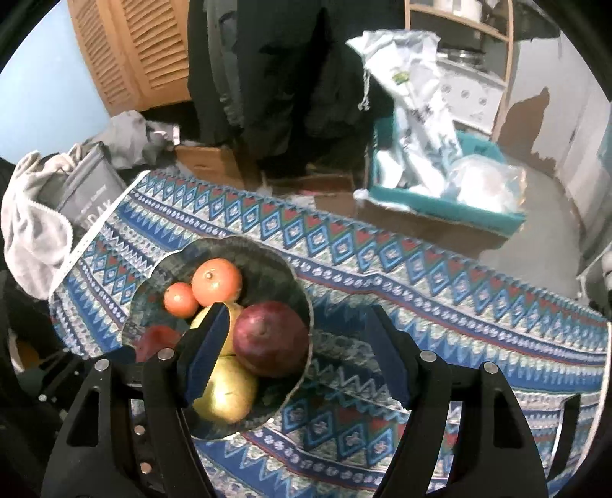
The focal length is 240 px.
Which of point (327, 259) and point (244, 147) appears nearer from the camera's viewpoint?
point (327, 259)

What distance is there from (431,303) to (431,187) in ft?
0.867

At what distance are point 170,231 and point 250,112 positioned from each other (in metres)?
0.291

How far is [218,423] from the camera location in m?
0.167

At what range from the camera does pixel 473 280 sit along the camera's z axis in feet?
0.784

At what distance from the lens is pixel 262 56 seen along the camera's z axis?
323 millimetres

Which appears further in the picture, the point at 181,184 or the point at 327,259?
the point at 181,184

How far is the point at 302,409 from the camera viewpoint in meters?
0.200

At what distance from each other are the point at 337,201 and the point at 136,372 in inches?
24.95

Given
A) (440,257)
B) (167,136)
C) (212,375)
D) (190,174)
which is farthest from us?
(190,174)

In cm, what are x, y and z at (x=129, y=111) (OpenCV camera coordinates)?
(-63.7, -52.0, 62.0)

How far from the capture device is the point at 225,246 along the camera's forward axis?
29.2 cm

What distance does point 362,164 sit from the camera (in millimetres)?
650

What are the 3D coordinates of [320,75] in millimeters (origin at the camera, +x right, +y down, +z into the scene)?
(55, -382, 421)

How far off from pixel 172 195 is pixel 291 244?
273mm

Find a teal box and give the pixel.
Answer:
[440, 195]

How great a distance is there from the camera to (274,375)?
0.182 metres

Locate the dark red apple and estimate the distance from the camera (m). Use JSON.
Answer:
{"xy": [272, 339], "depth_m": 0.181}

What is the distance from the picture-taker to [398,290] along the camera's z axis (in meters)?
0.244
